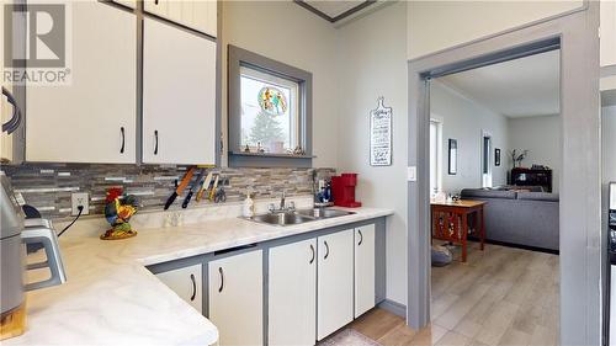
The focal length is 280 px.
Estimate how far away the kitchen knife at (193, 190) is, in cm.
187.8
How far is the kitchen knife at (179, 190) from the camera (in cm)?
179.5
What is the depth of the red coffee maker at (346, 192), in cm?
263.3
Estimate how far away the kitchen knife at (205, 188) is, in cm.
190.2
